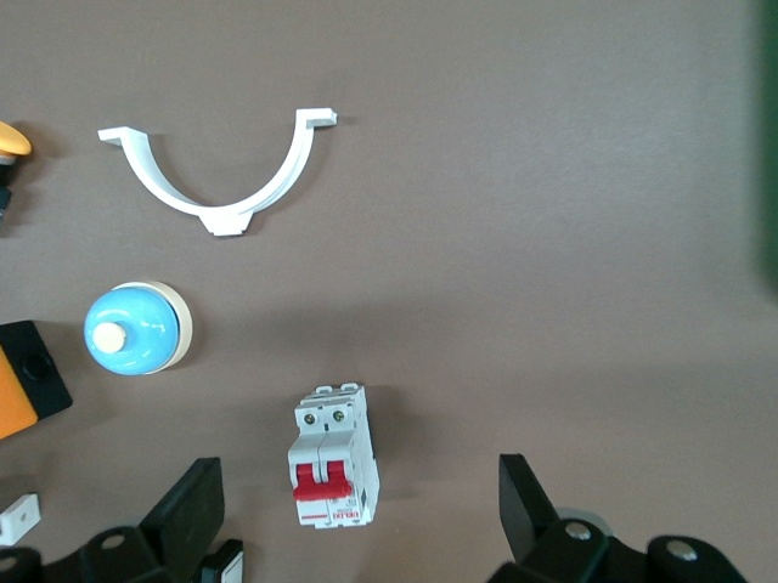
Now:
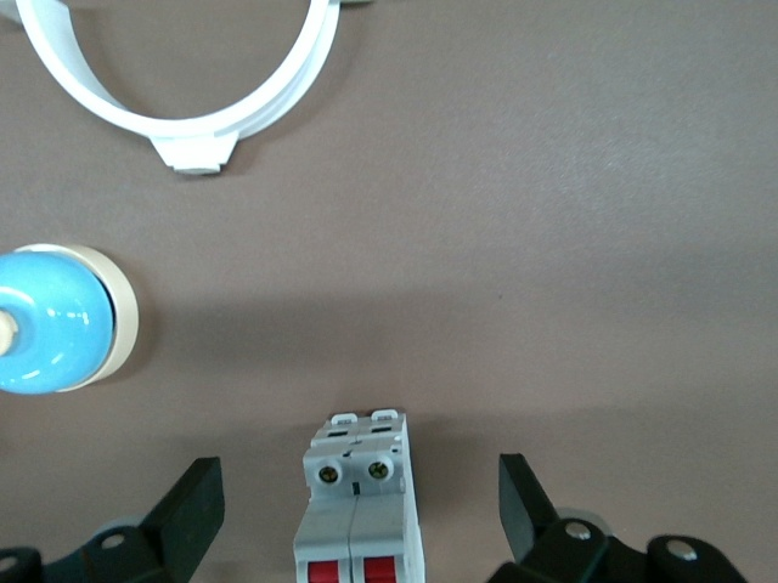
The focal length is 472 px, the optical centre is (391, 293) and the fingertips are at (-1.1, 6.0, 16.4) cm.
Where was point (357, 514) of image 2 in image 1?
[325, 439]
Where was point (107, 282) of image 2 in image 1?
[174, 305]
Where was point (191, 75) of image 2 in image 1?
[223, 174]
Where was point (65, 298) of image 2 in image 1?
[150, 315]
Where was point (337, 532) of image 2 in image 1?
[312, 447]
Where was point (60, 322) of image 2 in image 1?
[148, 330]
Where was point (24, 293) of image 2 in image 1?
[128, 312]
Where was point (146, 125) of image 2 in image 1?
[197, 210]
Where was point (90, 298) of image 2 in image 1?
[164, 315]
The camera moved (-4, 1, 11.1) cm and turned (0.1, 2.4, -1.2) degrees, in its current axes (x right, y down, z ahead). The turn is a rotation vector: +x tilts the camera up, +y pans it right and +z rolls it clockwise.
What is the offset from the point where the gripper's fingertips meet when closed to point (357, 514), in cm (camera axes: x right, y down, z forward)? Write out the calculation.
Same point in image 1: (325, 439)
Lens distortion: small
Corrected for the turn = (325, 439) rotated by (-0.1, -2.4, 1.2) degrees = (302, 439)
Parallax in y = 439 - 514 = -75 px
Pixels from centre = 439 - 293 = 146 px
Depth = (focal length * move down - pixels from centre * move ahead) / parallax = (472 * 1 - 146 * 11.1) / (-75) = (472 - 1620.6) / (-75) = -1148.6 / (-75) = 15.3 cm
Right of the camera = (x - centre x) * depth / focal length = (357 - 391) * 15.3 / 472 = -1.1 cm
Down from the camera = (y - centre y) * depth / focal length = (514 - 293) * 15.3 / 472 = 7.2 cm
From the fingertips = (right, down, depth) - fingertips = (-1.1, 7.2, 15.3) - (-1.1, 6.0, 16.4) = (0.0, 1.2, -1.1) cm
Would closing now pinch that exact spot? maybe
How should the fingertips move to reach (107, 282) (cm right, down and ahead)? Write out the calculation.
Same point in image 1: (174, 305)
Lens distortion: small
Corrected for the turn = (174, 305) rotated by (-0.1, -2.4, 1.2) degrees = (149, 301)
Parallax in x = 149 - 107 = 42 px
Pixels from centre = 149 - 391 = -242 px
Depth = (focal length * move right - pixels from centre * move ahead) / parallax = (472 * (-4) - (-242) * 11.1) / 42 = (-1888 - (-2686.2)) / 42 = 798.2 / 42 = 19.0 cm
Right of the camera ≈ -11.6 cm
Down from the camera ≈ -0.5 cm
From the fingertips = (right, down, depth) - fingertips = (-11.6, -0.5, 19.0) - (-1.1, 6.0, 16.4) = (-10.5, -6.5, 2.6) cm
Would closing now pinch that exact spot? no
